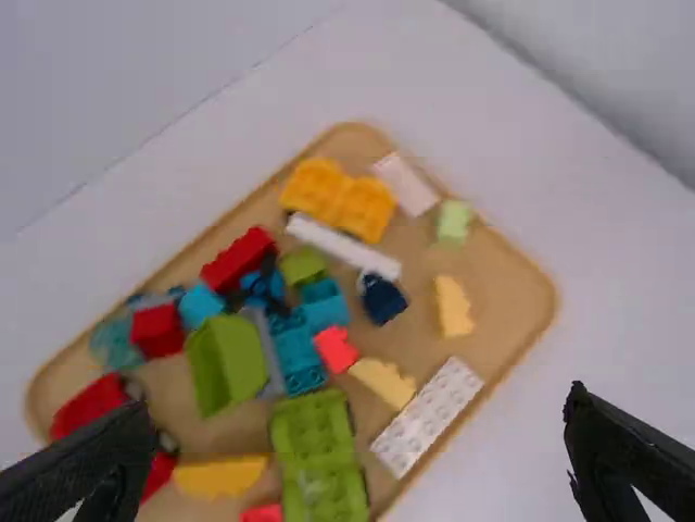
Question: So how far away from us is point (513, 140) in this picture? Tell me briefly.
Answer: Maybe 42.6 centimetres.

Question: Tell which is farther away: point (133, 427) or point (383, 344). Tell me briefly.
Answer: Point (383, 344), by depth.

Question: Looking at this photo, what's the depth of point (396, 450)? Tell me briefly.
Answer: It's roughly 32.0 centimetres from the lens.

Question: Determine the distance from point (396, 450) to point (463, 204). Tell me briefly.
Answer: 21.0 centimetres or so.

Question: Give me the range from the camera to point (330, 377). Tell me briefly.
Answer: Roughly 34.3 centimetres from the viewpoint.

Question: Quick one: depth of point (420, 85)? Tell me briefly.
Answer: Estimated at 44.8 centimetres.

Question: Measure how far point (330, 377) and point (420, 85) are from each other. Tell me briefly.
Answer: Roughly 31.3 centimetres in a straight line.

